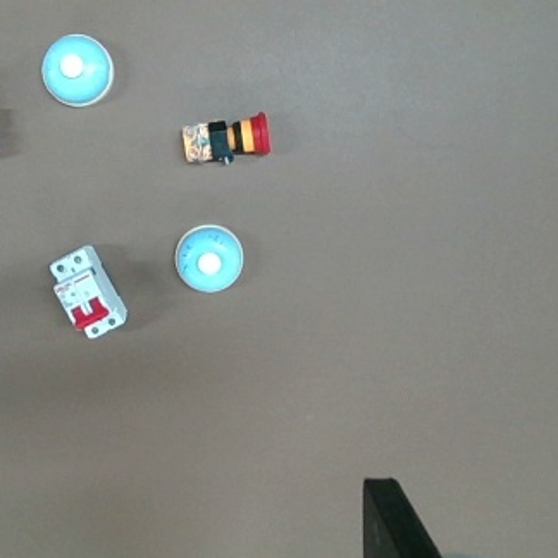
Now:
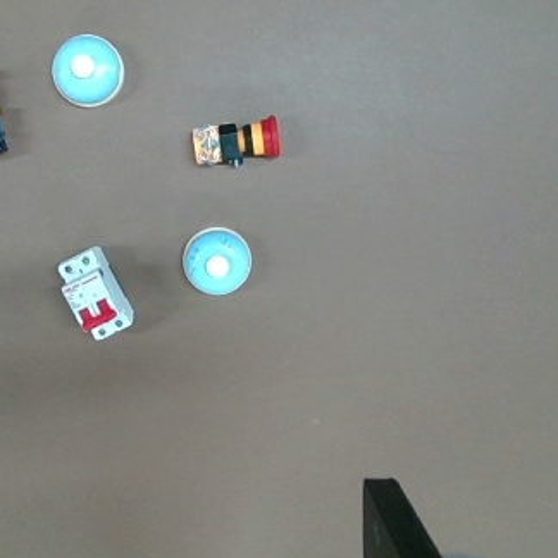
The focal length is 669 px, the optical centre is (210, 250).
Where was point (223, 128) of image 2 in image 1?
[212, 125]
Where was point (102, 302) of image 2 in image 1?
[94, 300]
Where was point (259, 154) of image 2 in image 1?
[249, 151]
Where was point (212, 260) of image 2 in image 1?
[204, 258]
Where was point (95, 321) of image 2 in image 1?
[88, 319]
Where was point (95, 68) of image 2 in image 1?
[84, 67]
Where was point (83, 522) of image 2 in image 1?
[80, 521]
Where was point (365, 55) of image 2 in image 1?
[354, 51]
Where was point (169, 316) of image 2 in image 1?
[162, 313]
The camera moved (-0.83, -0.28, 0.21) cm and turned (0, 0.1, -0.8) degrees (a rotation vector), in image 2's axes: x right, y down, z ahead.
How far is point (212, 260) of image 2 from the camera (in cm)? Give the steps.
Same point in image 1: (204, 258)
Lens distortion: small
With the camera's turn undone = (204, 258) rotated by (0, -0.1, 0.8) degrees = (203, 258)
Disparity in x = 203 - 212 = -9 px, too small to triangulate
Depth ~ 60.3 cm
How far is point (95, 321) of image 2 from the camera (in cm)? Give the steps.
Same point in image 1: (88, 319)
Lens distortion: small
With the camera's turn undone = (88, 319) rotated by (0, -0.1, 0.8) degrees = (86, 317)
Disparity in x = 86 - 95 = -9 px, too small to triangulate
Depth ~ 57.8 cm
